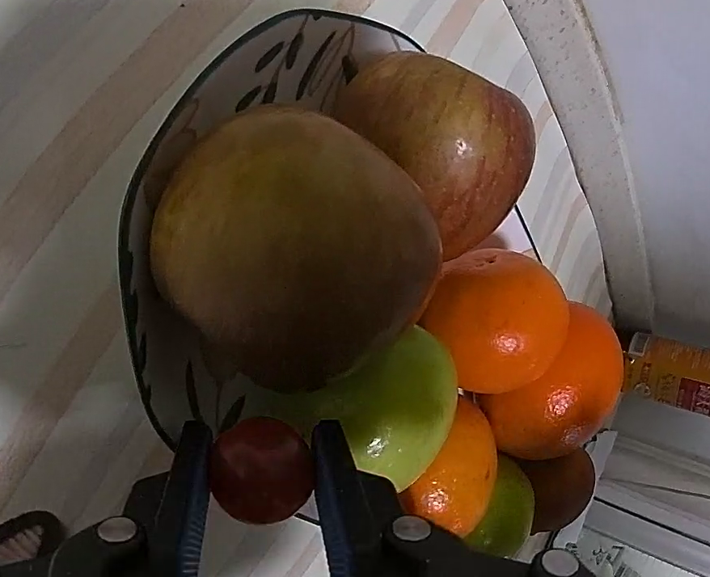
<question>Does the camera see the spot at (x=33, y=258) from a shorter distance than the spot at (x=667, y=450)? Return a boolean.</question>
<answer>True</answer>
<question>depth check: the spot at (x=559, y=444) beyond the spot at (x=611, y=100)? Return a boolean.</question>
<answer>False</answer>
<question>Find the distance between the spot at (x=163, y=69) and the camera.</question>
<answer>12.5 centimeters</answer>
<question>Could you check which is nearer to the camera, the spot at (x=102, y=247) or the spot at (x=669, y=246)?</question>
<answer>The spot at (x=102, y=247)</answer>
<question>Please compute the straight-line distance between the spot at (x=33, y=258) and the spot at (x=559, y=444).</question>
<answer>22.6 centimeters</answer>
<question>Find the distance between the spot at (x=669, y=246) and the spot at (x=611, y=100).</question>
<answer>15.4 centimeters</answer>
